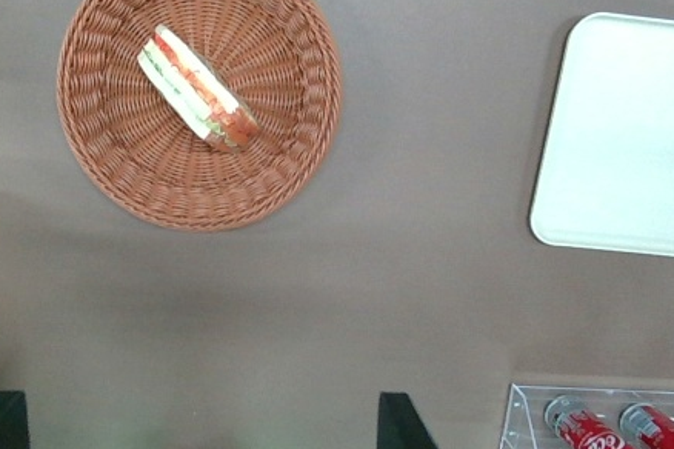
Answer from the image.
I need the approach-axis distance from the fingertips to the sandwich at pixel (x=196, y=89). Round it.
42 cm

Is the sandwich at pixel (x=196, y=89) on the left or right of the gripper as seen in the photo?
Left

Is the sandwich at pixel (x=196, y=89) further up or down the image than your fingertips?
Up

